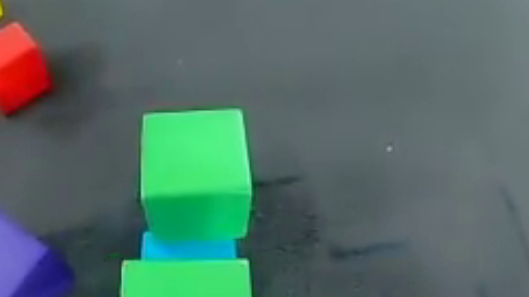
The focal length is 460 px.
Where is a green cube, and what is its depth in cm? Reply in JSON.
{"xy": [196, 165], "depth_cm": 12.6}
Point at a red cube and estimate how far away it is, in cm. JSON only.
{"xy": [11, 68], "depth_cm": 20.5}
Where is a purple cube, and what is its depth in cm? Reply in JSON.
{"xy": [3, 267], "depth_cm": 13.9}
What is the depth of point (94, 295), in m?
0.164
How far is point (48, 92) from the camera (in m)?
0.228
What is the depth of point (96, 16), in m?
0.265
